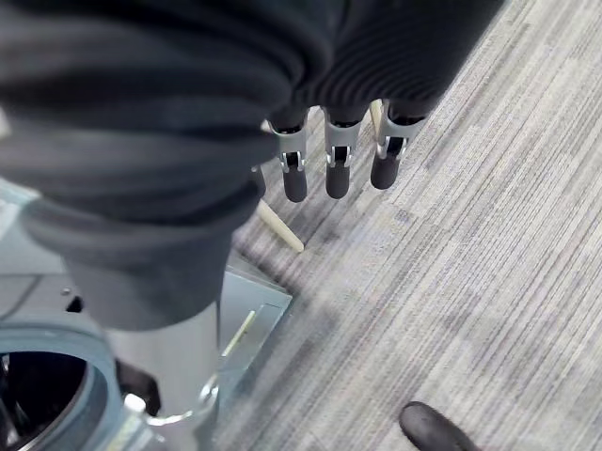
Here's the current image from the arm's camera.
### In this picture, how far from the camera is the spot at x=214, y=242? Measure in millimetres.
60 millimetres.

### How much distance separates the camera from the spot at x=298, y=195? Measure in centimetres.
18.7 centimetres.

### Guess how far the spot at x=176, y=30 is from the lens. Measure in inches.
1.6 inches.

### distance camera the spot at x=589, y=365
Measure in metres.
0.444 metres.

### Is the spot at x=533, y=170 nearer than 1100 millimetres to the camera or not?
Yes.

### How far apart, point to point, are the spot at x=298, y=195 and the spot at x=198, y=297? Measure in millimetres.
132 millimetres.

